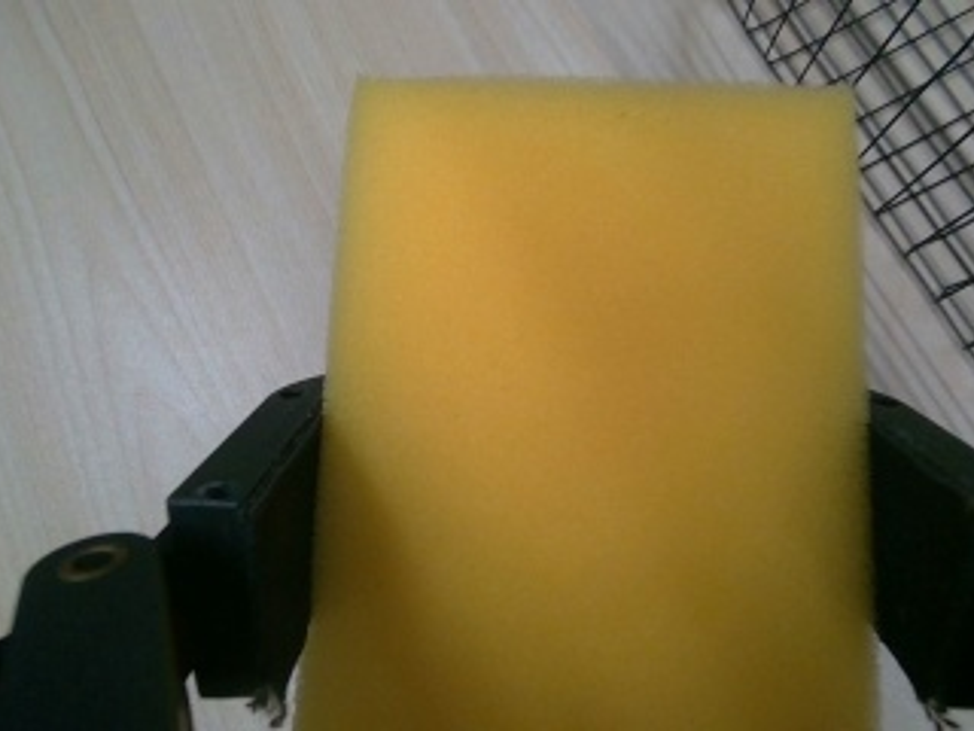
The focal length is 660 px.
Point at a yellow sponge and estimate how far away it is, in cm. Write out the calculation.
Position in the image: (595, 571)
Opposite edges: (327, 406), (862, 406)
Size in pixels = 862 - 327 = 535 px
Actual size ≈ 6.8 cm
Distance from the camera = focal length · actual size / size in pixels = 660 · 6.8 / 535 = 8.4 cm
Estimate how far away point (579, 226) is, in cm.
8.4
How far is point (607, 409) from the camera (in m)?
0.081
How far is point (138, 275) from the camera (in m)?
0.175
